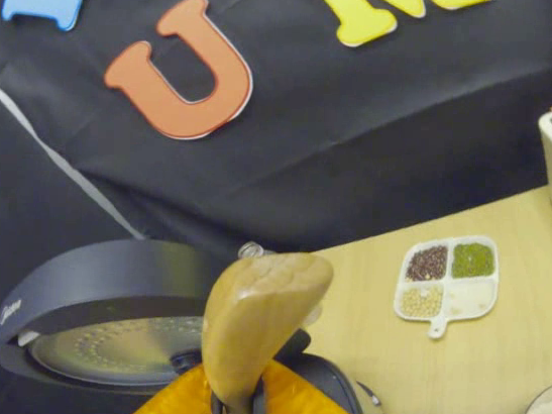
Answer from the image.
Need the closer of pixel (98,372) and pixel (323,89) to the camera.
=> Pixel (98,372) is closer to the camera.
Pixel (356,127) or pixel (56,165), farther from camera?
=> The more distant is pixel (56,165).
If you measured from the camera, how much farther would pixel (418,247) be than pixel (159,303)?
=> Just about 40.0 cm.
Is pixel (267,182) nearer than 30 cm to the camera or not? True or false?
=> False.
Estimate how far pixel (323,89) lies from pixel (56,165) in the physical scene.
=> Around 73.2 cm.
